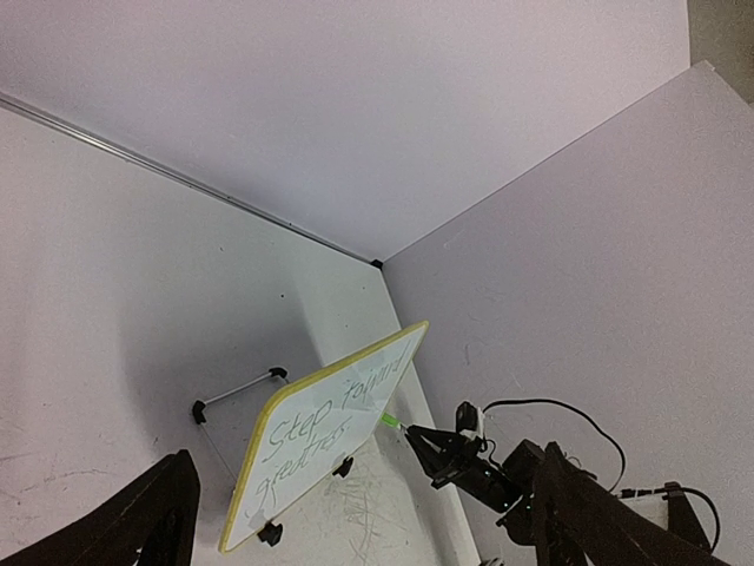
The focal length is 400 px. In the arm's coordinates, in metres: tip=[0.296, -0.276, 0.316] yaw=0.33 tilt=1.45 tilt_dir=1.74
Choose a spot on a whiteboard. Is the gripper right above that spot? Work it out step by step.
Whiteboard: pixel (323, 415)
Where the gripper would land: (63, 533)
Offset right in the image ≈ 0.130 m
Offset up in the image ≈ 0.148 m
Image right, in the arm's axes = (cos(yaw), sin(yaw)) = (cos(0.33), sin(0.33)) = (0.946, 0.324)
Image up, in the arm's axes = (-sin(yaw), cos(yaw)) = (-0.324, 0.946)
Move = offset right × image right + offset up × image up = 0.130 × (0.946, 0.324) + 0.148 × (-0.324, 0.946) = (0.075, 0.182) m
Goal = tip + move = (0.296, -0.276) + (0.075, 0.182) = (0.371, -0.094) m
Distance to move = √(0.075² + 0.182²) = 0.197 m
Lined up (within 0.02 m)? 0.197 ≥ 0.02, so no
